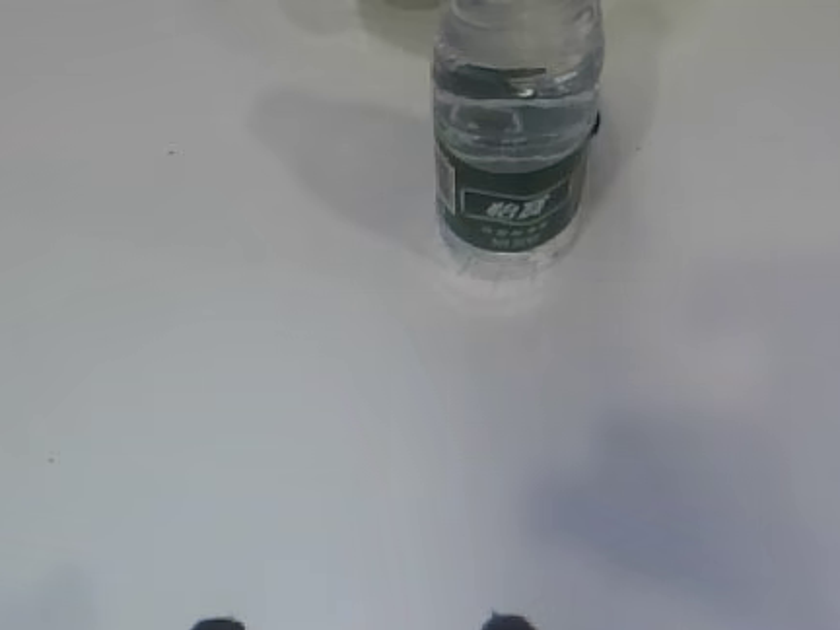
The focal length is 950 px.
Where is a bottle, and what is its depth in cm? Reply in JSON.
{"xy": [516, 72], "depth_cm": 31.0}
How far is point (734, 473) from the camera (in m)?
0.373
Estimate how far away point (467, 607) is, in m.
0.367
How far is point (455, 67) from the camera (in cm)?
31.2
